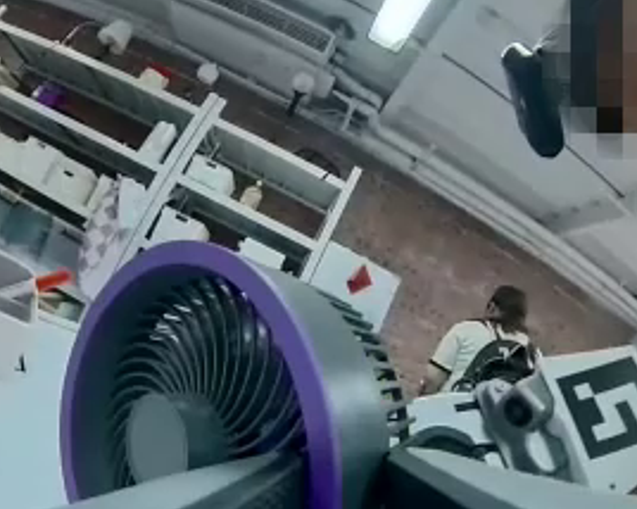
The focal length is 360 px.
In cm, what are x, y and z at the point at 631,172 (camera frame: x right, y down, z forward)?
(228.6, -64.2, 207.8)

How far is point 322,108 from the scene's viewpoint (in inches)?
112.97

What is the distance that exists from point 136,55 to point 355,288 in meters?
2.647

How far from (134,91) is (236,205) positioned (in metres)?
1.096

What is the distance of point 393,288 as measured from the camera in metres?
2.213

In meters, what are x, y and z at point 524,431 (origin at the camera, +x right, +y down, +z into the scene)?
(0.117, 0.101, 0.171)

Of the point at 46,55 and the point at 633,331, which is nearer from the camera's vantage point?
the point at 46,55

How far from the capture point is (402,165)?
2.829 m

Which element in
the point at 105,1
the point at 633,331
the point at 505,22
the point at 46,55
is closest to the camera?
the point at 505,22

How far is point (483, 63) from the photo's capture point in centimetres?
204.8

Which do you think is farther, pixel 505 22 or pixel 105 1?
pixel 105 1

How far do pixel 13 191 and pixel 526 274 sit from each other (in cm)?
417.6

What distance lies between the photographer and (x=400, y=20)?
1636mm

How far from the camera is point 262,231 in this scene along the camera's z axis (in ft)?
7.294

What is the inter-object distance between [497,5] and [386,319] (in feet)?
7.550

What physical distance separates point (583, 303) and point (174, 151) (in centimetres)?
407.2

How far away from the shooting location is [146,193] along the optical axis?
1.941m

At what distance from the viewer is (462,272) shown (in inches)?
118.98

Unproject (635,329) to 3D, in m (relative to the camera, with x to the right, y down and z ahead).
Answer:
(3.841, 0.872, 3.366)

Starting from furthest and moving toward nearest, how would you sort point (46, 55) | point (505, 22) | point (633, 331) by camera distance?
point (633, 331), point (46, 55), point (505, 22)

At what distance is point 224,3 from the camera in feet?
7.129

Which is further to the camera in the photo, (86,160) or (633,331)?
(633,331)

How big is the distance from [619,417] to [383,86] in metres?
2.967
